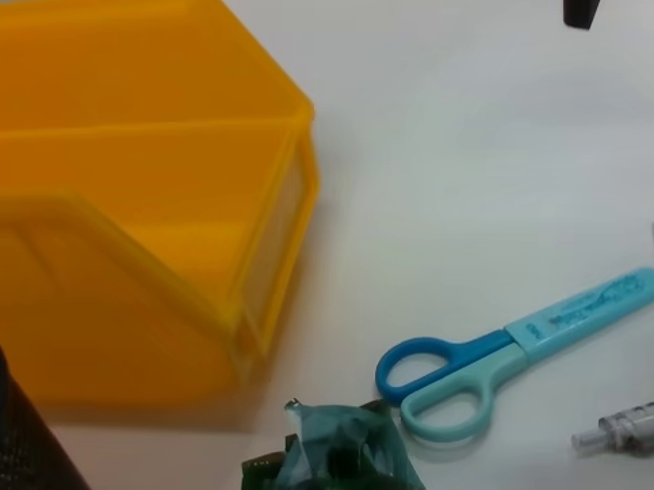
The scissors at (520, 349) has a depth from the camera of 12.2 in.
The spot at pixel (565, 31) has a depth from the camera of 19.9 in.
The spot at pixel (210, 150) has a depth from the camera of 15.2 in.
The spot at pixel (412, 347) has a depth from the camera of 12.9 in.
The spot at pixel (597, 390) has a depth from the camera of 11.8 in.
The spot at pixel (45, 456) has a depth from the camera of 8.8 in.
